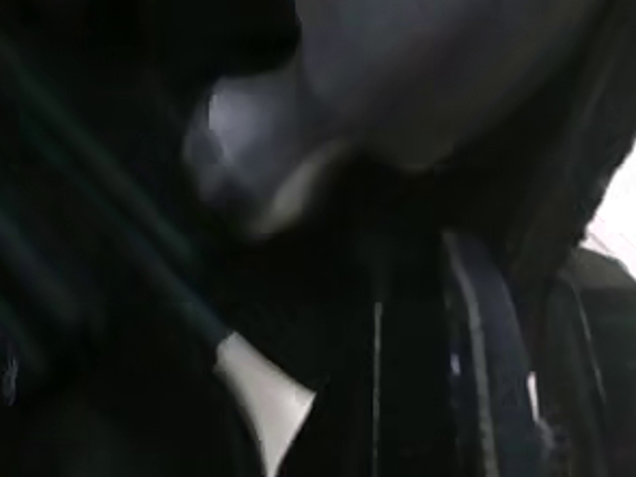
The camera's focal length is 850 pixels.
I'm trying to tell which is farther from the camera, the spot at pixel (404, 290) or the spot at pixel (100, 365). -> The spot at pixel (100, 365)
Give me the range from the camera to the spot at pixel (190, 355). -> 0.119m
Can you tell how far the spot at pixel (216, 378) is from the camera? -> 0.118m
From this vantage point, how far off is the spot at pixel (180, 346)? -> 0.119m
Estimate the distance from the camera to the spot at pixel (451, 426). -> 0.062m
